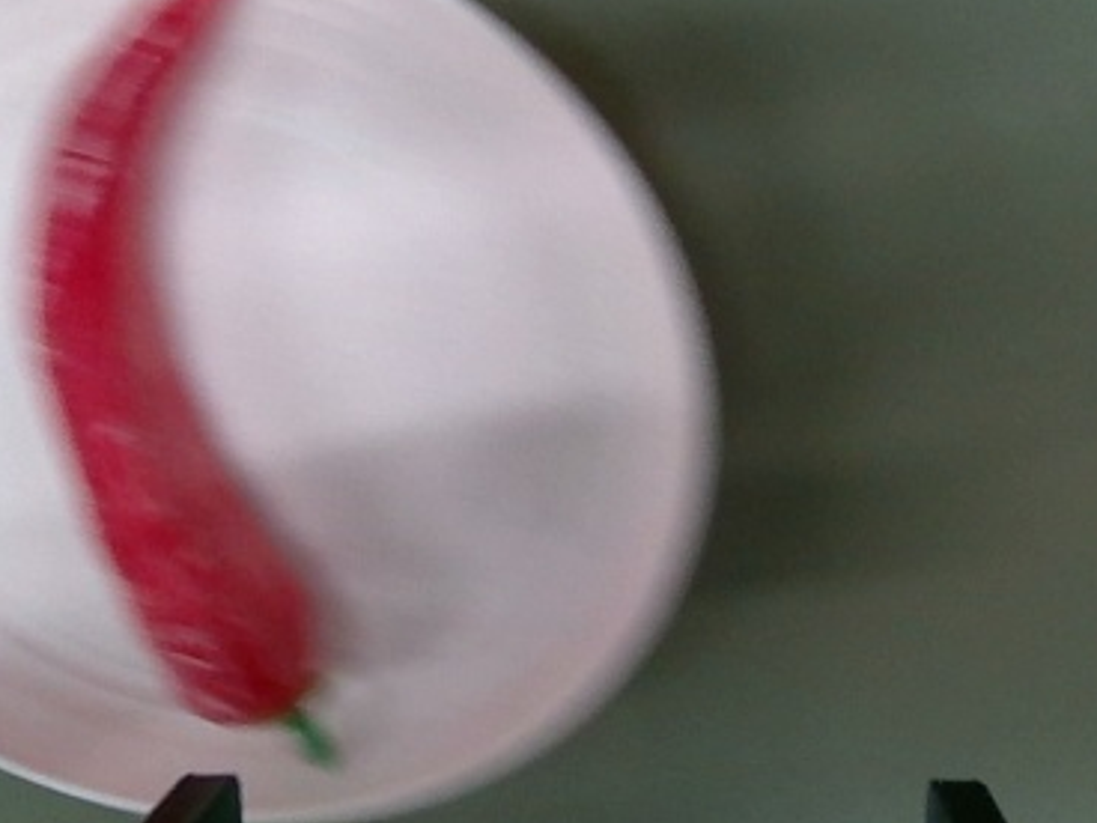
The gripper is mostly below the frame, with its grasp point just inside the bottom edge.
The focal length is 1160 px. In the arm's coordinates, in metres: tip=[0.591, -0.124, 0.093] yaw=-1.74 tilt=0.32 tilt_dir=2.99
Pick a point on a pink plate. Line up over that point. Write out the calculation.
Pink plate: pixel (508, 296)
Where the gripper would land: (607, 520)
Offset right in the image ≈ -0.017 m
Offset up in the image ≈ 0.048 m
Image right, in the arm's axes = (cos(yaw), sin(yaw)) = (cos(-1.74), sin(-1.74)) = (-0.168, -0.986)
Image up, in the arm's axes = (-sin(yaw), cos(yaw)) = (0.986, -0.168)
Move = offset right · image right + offset up · image up = -0.017 · (-0.168, -0.986) + 0.048 · (0.986, -0.168) = (0.050, 0.009) m
New position = tip + move = (0.591, -0.124) + (0.050, 0.009) = (0.641, -0.115) m
Distance to move = √(0.050² + 0.009²) = 0.051 m
Lined up before moving (within 0.02 m)? 0.051 ≥ 0.02, so no
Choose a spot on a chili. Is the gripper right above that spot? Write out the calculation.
Chili: pixel (150, 442)
Where the gripper would land: (607, 520)
Offset right in the image ≈ -0.084 m
Offset up in the image ≈ 0.025 m
Image right, in the arm's axes = (cos(yaw), sin(yaw)) = (cos(-1.74), sin(-1.74)) = (-0.168, -0.986)
Image up, in the arm's axes = (-sin(yaw), cos(yaw)) = (0.986, -0.168)
Move = offset right · image right + offset up · image up = -0.084 · (-0.168, -0.986) + 0.025 · (0.986, -0.168) = (0.039, 0.079) m
New position = tip + move = (0.591, -0.124) + (0.039, 0.079) = (0.630, -0.045) m
Distance to move = √(0.039² + 0.079²) = 0.088 m
Lined up (within 0.02 m)? 0.088 ≥ 0.02, so no
